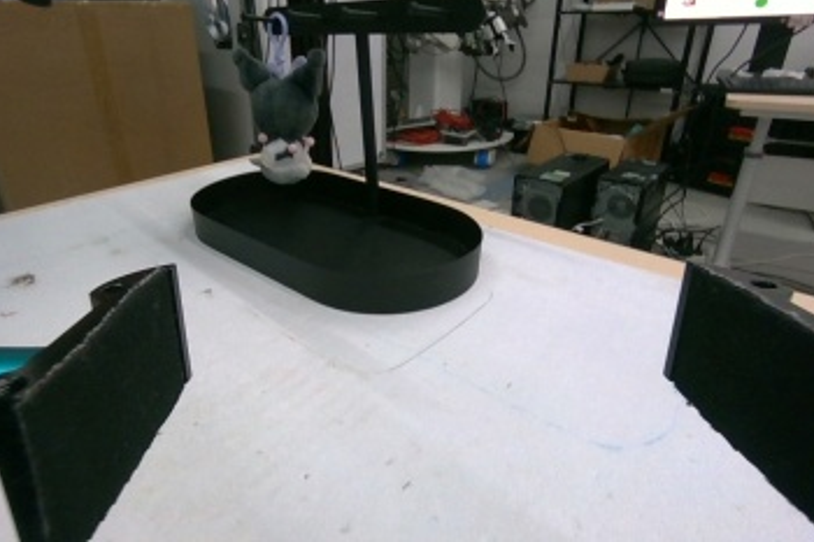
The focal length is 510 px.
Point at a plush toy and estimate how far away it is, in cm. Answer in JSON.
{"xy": [284, 94], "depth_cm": 47.9}
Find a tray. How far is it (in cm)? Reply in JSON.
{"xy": [384, 259], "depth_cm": 41.8}
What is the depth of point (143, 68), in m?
1.870
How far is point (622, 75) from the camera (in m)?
2.651
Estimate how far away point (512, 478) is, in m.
0.222
